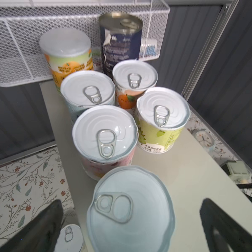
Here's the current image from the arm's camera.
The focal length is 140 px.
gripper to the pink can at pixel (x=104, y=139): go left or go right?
Left
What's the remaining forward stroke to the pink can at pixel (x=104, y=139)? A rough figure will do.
About 0.07 metres
